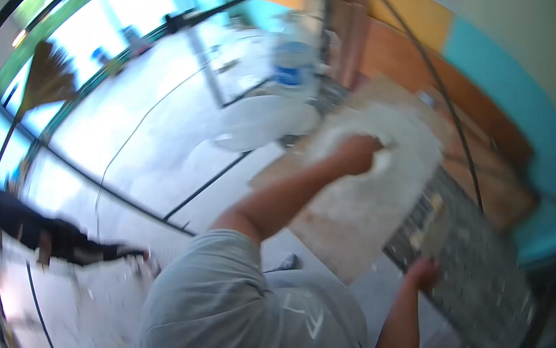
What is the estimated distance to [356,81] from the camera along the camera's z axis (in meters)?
1.642

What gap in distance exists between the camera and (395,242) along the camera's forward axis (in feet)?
1.868

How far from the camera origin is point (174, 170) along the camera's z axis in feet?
5.791

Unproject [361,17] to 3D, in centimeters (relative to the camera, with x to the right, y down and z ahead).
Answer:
(64.2, -116.4, 130.4)

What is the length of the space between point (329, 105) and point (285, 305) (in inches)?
28.79

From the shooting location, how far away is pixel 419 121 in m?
0.707

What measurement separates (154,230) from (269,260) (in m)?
0.886

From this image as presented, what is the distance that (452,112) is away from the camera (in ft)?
1.957

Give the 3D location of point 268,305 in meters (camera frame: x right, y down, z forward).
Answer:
(-0.009, 0.137, 0.206)

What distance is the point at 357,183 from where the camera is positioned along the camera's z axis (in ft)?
2.107

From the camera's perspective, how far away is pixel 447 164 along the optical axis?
66.0cm

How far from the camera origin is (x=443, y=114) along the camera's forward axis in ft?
3.410

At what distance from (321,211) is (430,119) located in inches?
23.10

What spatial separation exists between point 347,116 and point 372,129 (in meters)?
0.106

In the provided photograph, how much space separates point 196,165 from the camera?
5.795 ft

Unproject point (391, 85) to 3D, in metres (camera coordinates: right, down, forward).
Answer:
(0.473, -0.356, 0.788)
